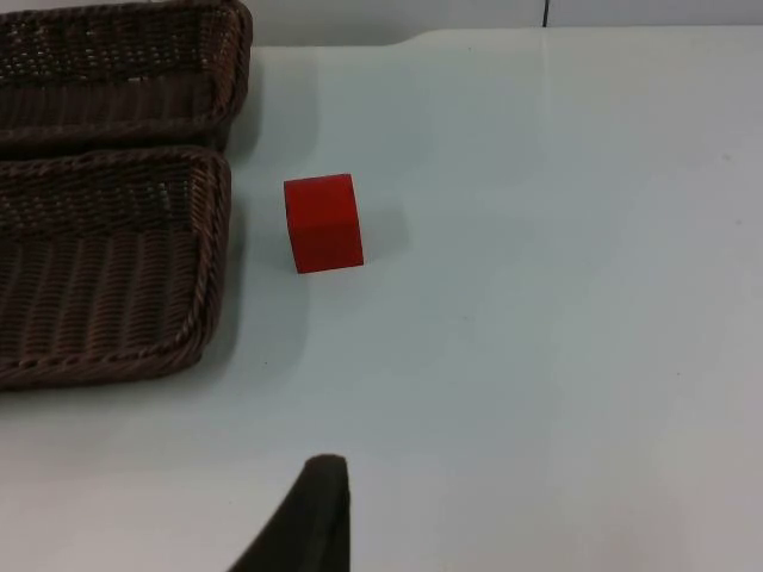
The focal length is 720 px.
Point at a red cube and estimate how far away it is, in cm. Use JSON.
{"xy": [322, 223], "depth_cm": 49.3}
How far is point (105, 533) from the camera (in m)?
0.411
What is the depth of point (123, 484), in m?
0.430
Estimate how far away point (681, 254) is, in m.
0.517
